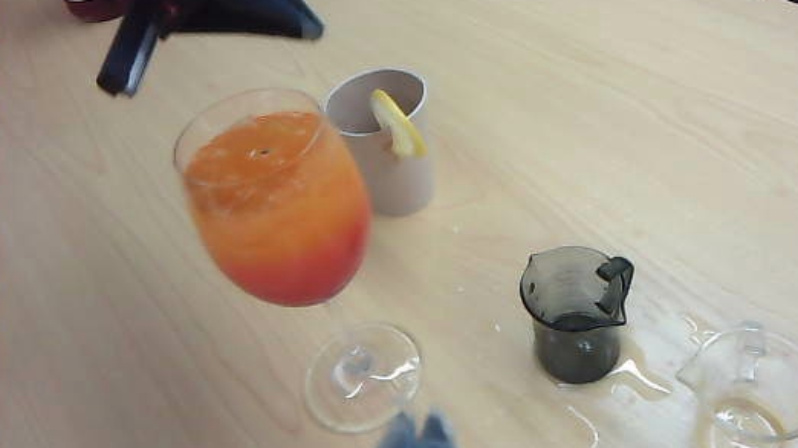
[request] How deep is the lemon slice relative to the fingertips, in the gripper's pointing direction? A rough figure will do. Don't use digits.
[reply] thirty-four centimetres
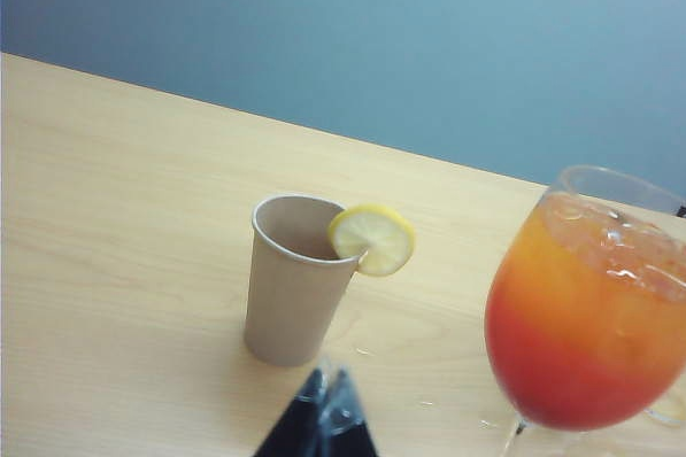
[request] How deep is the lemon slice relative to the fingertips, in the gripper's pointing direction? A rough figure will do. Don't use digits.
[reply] nineteen centimetres
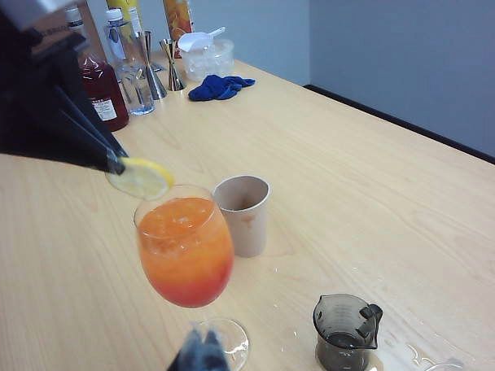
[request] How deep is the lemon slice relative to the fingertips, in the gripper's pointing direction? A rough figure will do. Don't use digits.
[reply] eighteen centimetres
